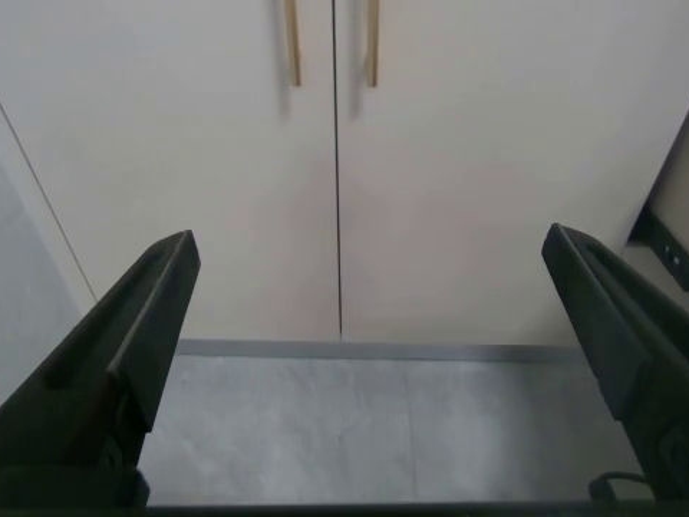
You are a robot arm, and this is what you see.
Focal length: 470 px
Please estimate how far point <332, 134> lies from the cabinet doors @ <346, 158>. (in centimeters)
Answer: 3.6
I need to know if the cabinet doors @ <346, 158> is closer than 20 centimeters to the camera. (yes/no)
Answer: no
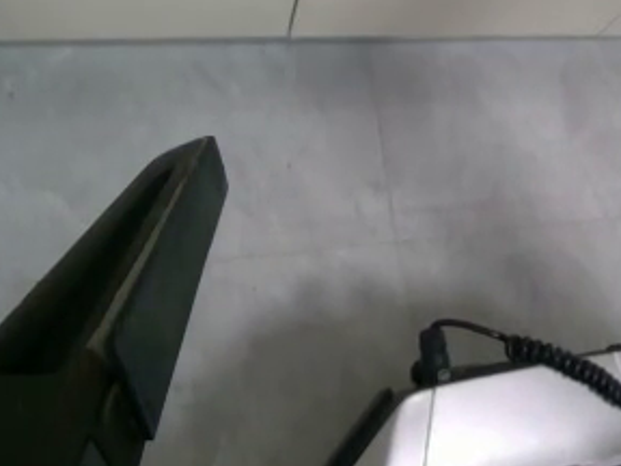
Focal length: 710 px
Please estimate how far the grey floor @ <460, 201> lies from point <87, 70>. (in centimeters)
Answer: 45.9
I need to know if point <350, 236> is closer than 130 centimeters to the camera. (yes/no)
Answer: yes
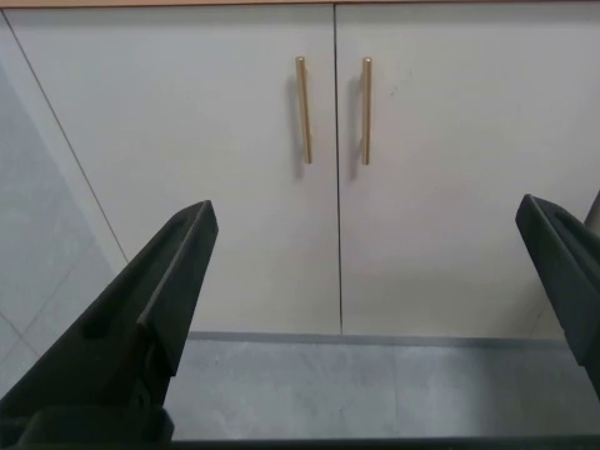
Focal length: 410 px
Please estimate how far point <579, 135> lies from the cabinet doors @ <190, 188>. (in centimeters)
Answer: 57.0
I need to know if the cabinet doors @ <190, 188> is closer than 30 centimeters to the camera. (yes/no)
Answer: no
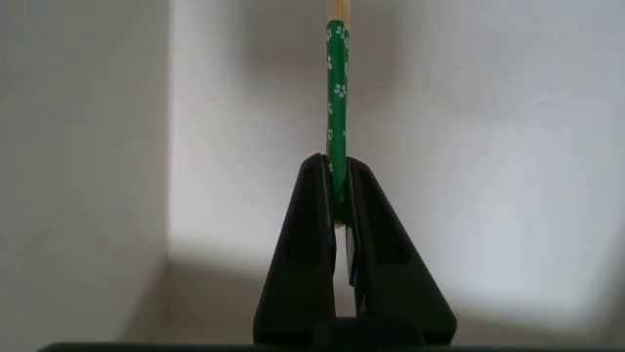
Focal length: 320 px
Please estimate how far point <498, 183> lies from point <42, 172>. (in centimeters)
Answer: 24.5
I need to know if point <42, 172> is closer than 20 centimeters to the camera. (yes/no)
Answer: yes
